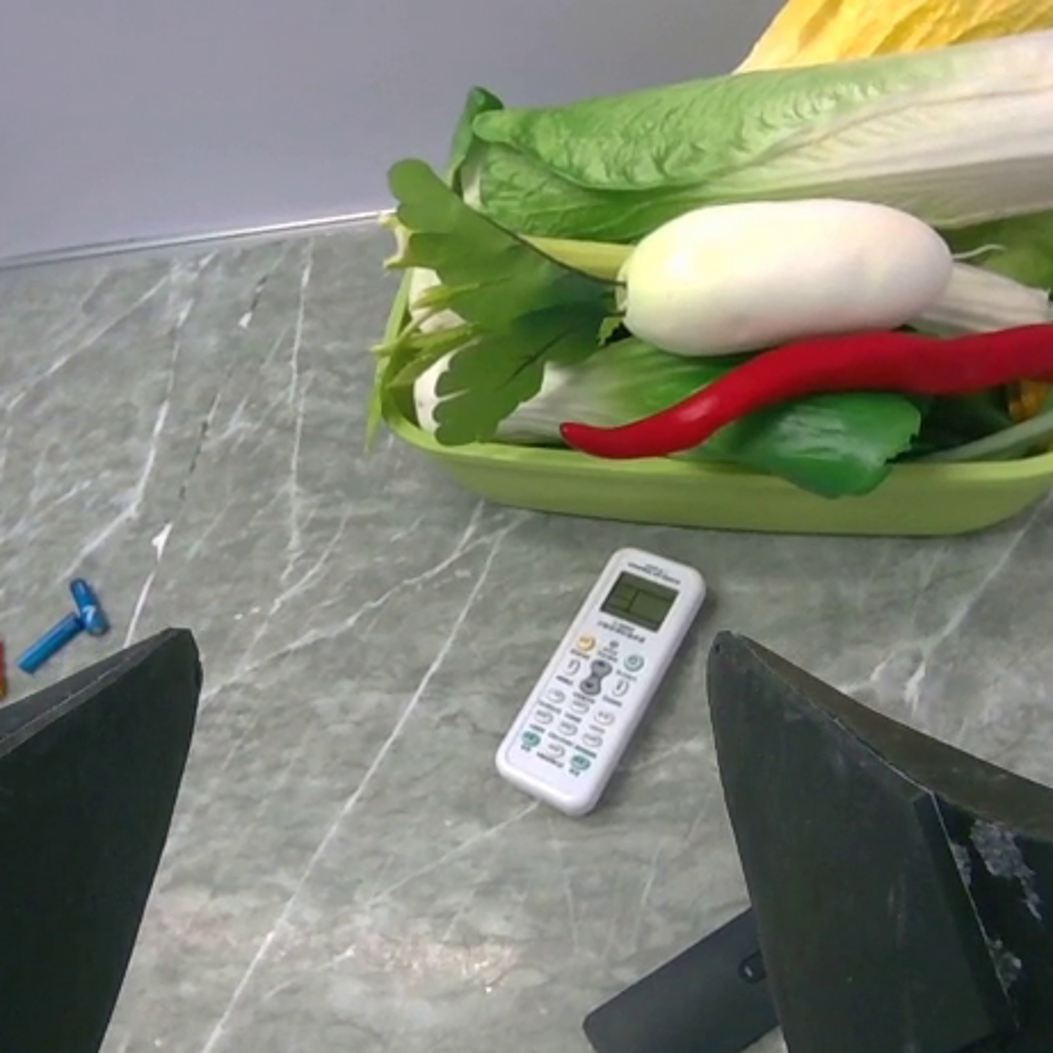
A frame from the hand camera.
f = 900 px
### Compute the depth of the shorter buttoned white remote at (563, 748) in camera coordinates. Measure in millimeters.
399

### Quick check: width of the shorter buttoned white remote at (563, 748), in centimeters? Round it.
5

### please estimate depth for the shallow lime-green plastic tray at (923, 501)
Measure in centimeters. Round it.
39

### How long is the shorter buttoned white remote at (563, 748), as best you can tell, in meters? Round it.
0.13

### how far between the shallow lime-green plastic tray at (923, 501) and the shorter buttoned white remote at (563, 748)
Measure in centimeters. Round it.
19

